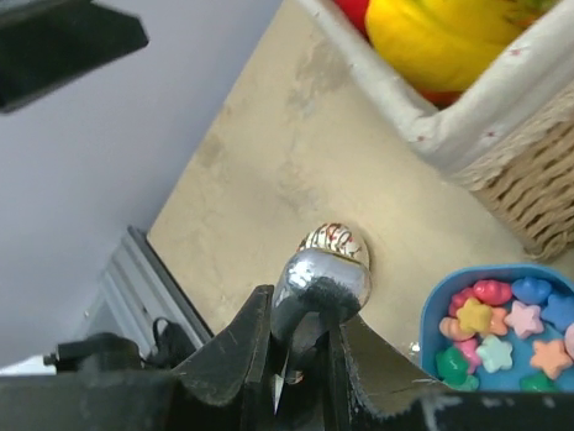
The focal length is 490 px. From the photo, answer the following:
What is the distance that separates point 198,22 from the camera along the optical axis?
0.616m

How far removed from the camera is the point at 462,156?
0.199 meters

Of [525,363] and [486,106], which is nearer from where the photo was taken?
[486,106]

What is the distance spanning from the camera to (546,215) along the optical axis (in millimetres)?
273

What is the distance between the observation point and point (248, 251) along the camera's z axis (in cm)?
51.9

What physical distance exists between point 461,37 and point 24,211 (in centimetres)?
55.5

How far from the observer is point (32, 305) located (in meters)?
0.676

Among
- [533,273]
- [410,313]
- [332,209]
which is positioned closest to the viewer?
[533,273]

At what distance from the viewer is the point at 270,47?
0.609 m

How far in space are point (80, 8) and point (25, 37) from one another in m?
0.027

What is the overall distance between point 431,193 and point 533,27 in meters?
0.224

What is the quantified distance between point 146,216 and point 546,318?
55.3 centimetres

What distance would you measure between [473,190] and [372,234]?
7.79 inches

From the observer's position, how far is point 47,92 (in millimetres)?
222

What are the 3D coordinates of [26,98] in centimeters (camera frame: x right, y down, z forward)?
(-11.4, -5.1, 21.8)

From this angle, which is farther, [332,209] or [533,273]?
[332,209]

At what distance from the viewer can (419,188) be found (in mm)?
400

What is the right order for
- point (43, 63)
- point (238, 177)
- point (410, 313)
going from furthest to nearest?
point (238, 177), point (410, 313), point (43, 63)

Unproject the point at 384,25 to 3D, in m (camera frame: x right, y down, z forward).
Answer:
(0.055, -0.107, 0.275)

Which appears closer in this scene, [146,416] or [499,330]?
[146,416]

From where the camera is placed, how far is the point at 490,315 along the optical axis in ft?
0.998

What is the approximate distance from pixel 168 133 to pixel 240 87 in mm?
118

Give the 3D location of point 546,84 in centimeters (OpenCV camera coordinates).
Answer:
(9.9, -5.0, 18.3)
